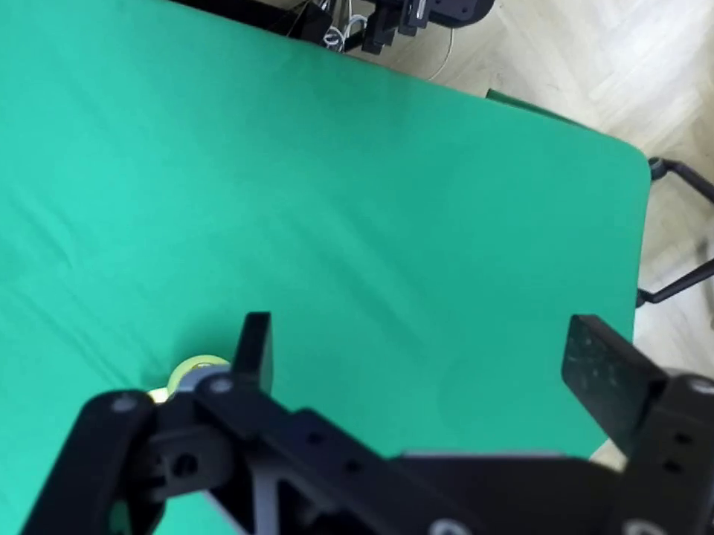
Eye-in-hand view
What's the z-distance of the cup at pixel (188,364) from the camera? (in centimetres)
60.6 centimetres

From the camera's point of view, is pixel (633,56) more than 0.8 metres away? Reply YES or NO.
YES

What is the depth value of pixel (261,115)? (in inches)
22.8 inches

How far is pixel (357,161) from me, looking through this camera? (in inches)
24.4 inches

